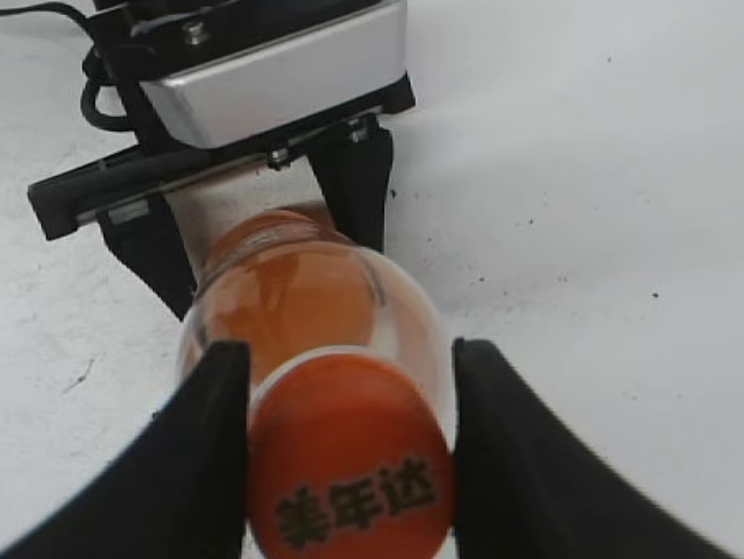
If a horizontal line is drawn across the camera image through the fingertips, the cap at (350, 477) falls below it.
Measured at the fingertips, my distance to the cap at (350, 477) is 0.6 inches.
